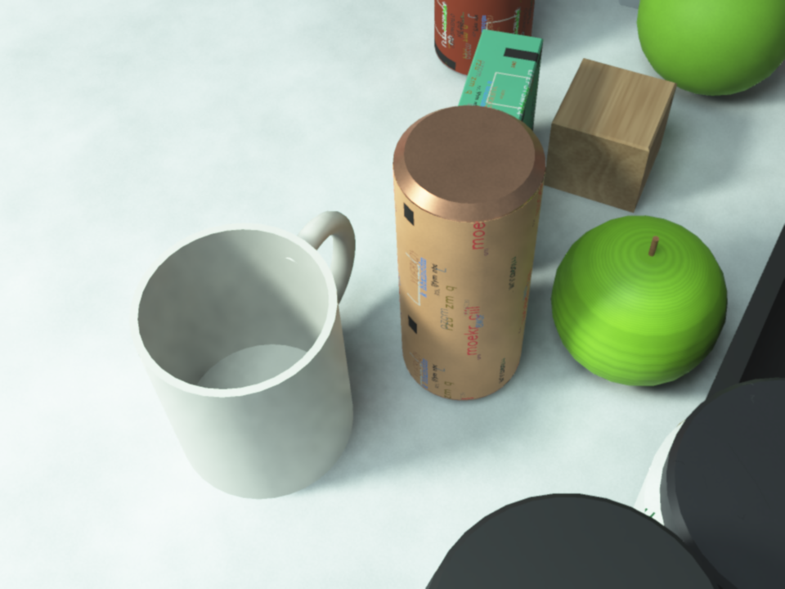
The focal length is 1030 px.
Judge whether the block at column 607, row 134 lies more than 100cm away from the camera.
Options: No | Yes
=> No
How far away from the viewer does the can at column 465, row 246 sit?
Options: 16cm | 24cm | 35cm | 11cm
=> 35cm
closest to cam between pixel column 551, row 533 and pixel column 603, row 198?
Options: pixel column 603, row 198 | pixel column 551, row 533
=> pixel column 551, row 533
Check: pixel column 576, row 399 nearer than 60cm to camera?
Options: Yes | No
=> Yes
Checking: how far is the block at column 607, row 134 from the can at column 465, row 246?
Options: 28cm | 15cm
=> 15cm
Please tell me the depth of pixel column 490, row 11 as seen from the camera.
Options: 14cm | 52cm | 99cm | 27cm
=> 52cm
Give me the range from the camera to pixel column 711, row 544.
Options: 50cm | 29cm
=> 29cm
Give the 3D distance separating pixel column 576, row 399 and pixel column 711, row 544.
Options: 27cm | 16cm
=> 16cm
